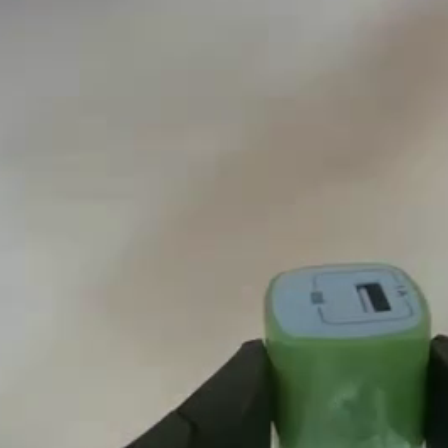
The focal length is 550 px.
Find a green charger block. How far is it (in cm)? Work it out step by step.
Position in the image: (347, 310)
Opposite edges: (276, 379), (425, 379)
Apparent size = 425 - 276 = 149 px
Actual size ≈ 2.6 cm
Distance from the camera = focal length × actual size / apparent size = 550 × 2.6 / 149 = 9.6 cm
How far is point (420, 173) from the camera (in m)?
0.168
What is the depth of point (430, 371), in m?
0.094
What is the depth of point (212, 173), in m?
0.156
